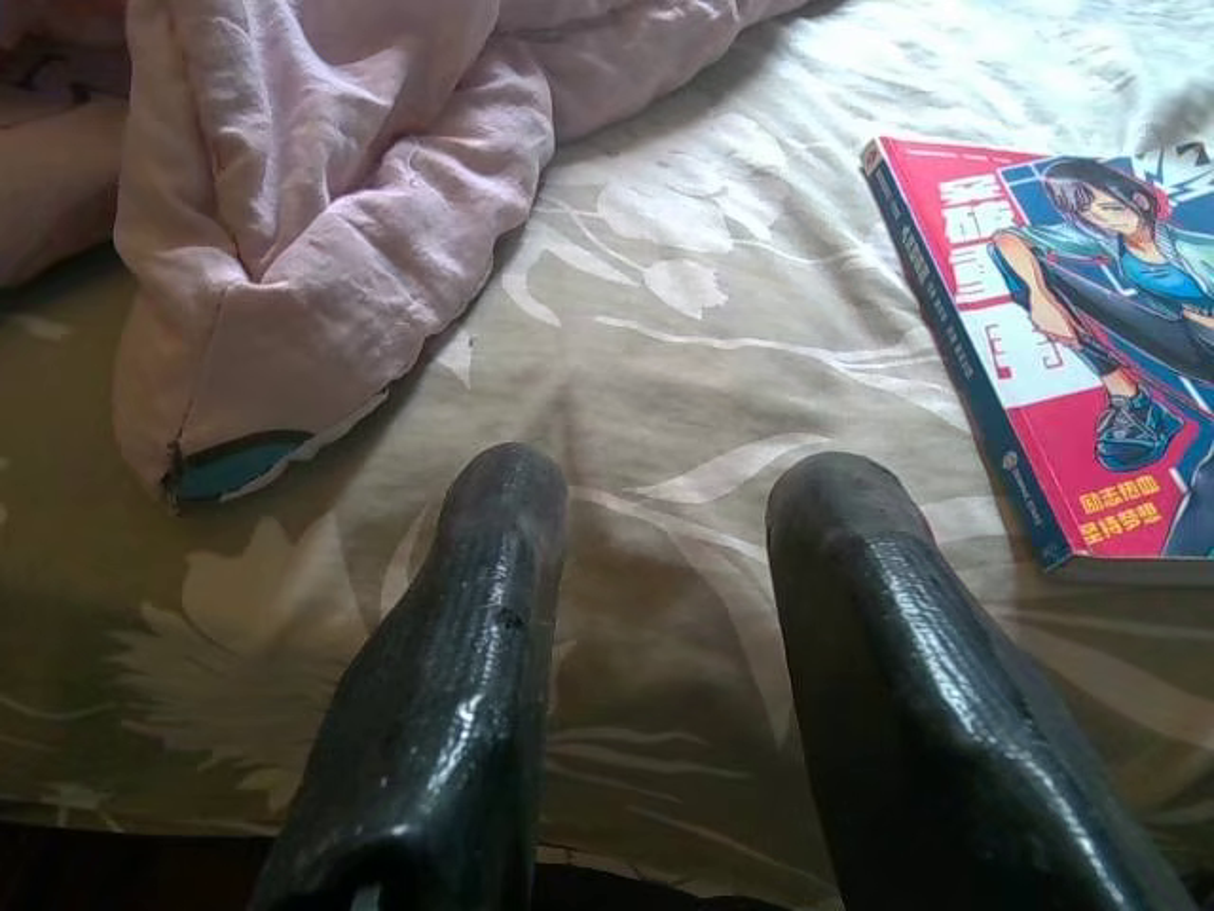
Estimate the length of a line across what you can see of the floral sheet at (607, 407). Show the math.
Actual size ≈ 28.8 cm
Edge pixels: (607, 131), (607, 866)
Size in the image = 866 − 131 = 735 px
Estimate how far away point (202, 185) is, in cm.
18.7
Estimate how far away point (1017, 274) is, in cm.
26.8
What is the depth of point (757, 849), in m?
0.26
